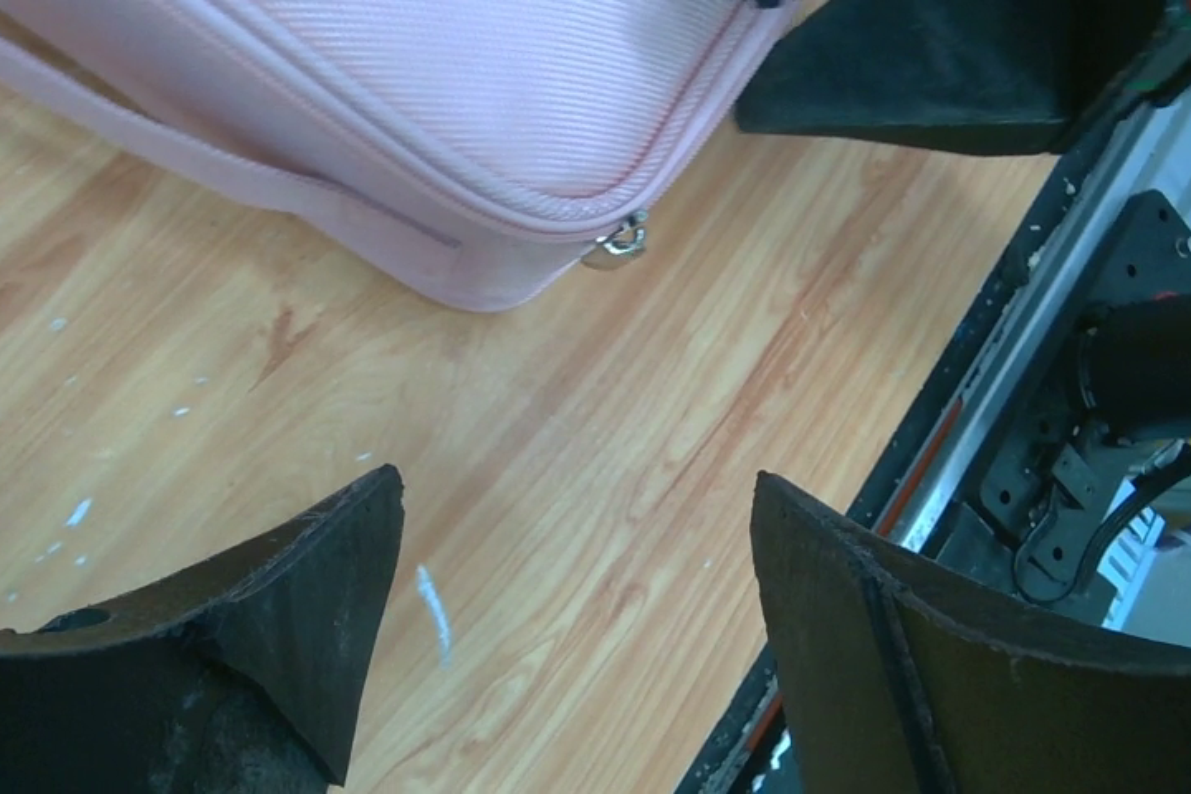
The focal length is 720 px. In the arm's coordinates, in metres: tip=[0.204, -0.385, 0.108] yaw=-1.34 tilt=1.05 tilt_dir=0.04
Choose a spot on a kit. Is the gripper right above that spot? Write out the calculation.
Kit: pixel (445, 100)
Going straight down, the gripper lands at: (484, 488)
Error right in the picture ≈ -0.030 m
Error up in the picture ≈ 0.077 m
Picture right, in the arm's axes = (cos(yaw), sin(yaw)) = (cos(-1.34), sin(-1.34)) = (0.229, -0.973)
Picture up, in the arm's axes = (-sin(yaw), cos(yaw)) = (0.973, 0.229)
Move = error right × picture right + error up × picture up = -0.030 × (0.229, -0.973) + 0.077 × (0.973, 0.229) = (0.068, 0.047) m
Target = tip + move = (0.204, -0.385) + (0.068, 0.047) = (0.272, -0.338) m
Length of the move = √(0.068² + 0.047²) = 0.083 m
Lined up (within 0.02 m)? 0.083 ≥ 0.02, so no
